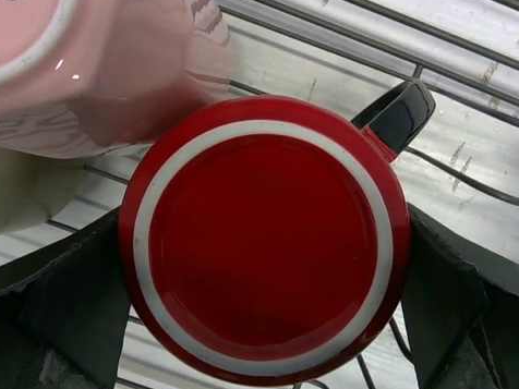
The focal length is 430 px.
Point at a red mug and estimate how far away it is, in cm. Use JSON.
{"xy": [265, 216], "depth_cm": 11.2}
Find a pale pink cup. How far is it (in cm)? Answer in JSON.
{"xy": [81, 33], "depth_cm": 8.4}
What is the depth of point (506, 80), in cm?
22.1
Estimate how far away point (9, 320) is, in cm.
6.6
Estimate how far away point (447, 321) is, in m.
0.072
